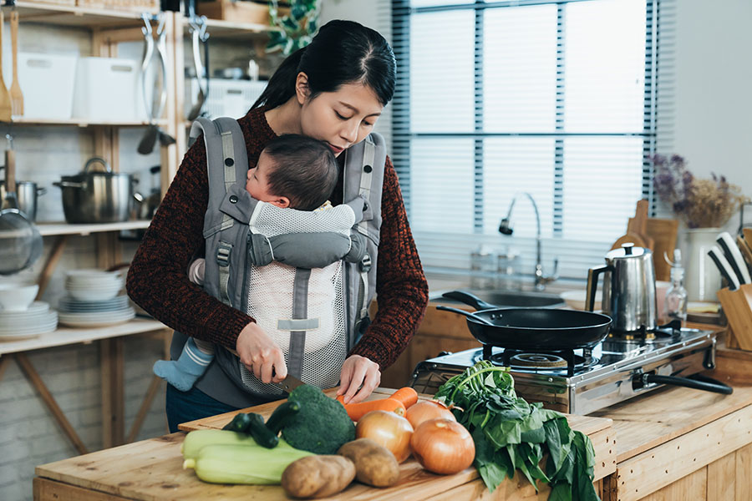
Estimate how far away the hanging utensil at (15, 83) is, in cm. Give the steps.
Edge pixels: (12, 7), (19, 117)
True size ≈ 39.8 cm
Size in pixels = √((19 − 12)² + (117 − 7)²) = 110 px
Focal length ≈ 920 px
Depth = focal length × true size / size in pixels = 920 × 39.8 / 110 = 332.9 cm
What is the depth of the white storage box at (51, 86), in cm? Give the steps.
Edge pixels: (47, 54), (47, 120)
True size ≈ 25.1 cm
Size in pixels = 120 − 54 = 66 px
Depth = focal length × true size / size in pixels = 920 × 25.1 / 66 = 349.9 cm
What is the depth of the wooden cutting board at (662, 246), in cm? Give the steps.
Edge pixels: (664, 218), (659, 280)
True size ≈ 22.9 cm
Size in pixels = √((664 − 659)² + (280 − 218)²) = 62 px
Depth = focal length × true size / size in pixels = 920 × 22.9 / 62 = 339.8 cm
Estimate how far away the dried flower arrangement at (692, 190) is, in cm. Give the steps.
Edge pixels: (653, 157), (733, 215)
True size ≈ 35.2 cm
Size in pixels = √((733 − 653)² + (215 − 157)²) = 99 px
Depth = focal length × true size / size in pixels = 920 × 35.2 / 99 = 327.1 cm
